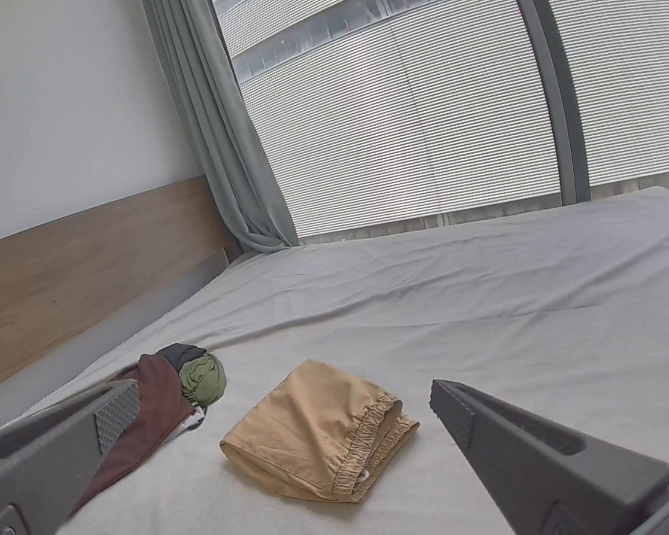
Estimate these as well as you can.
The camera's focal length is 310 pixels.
If you measured straight from the surface at (417, 57) to the surface at (38, 339) with a ruler, what would you get?

About 175.8 cm.

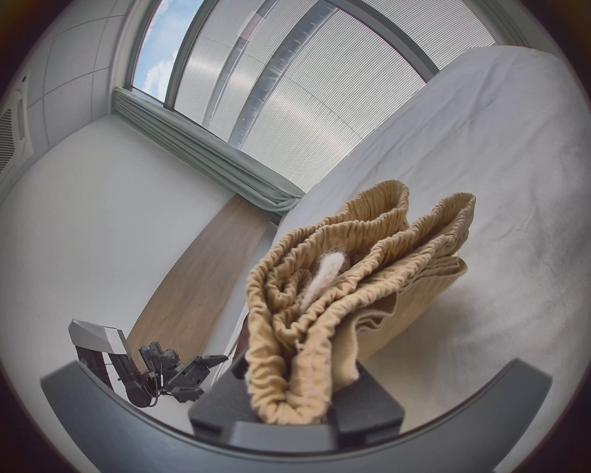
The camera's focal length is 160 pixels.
If you measured straight from the surface at (158, 233) to the surface at (165, 144) with a ruler, what would you get?

About 95.9 cm.

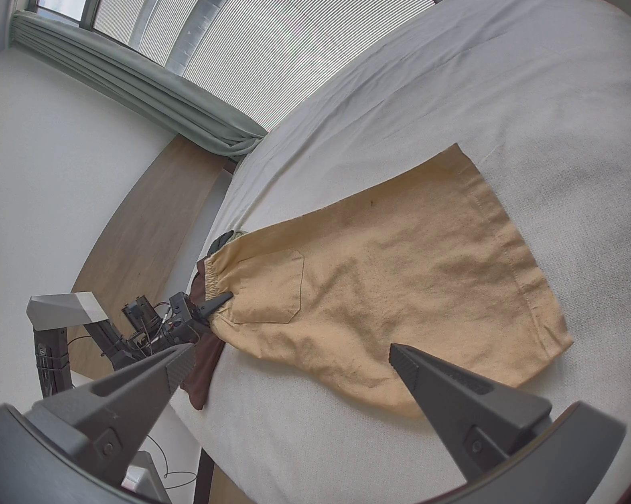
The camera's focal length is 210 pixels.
If you measured straight from the surface at (348, 308) to the surface at (213, 299) with a ruler, what would you get?

About 25.9 cm.

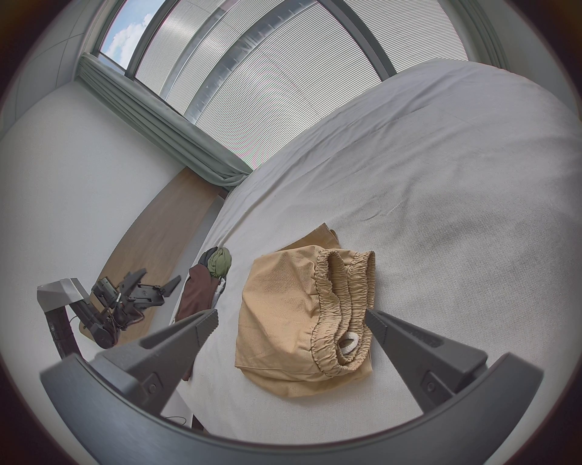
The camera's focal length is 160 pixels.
If you measured straight from the surface at (278, 331) to the surface at (352, 210) with a ruler, what would you get?

About 23.4 cm.

